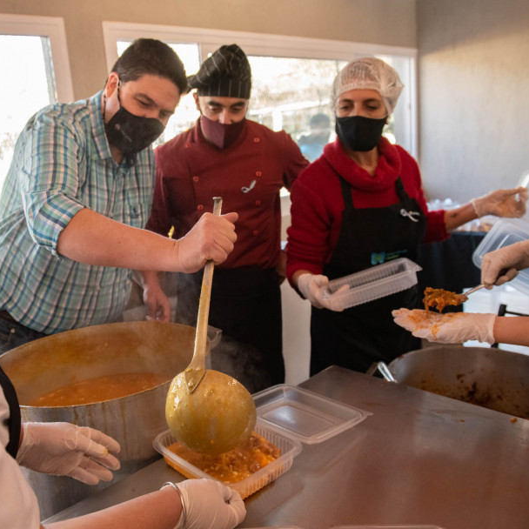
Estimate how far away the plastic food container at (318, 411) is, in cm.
134.0
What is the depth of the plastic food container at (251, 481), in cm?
110.0
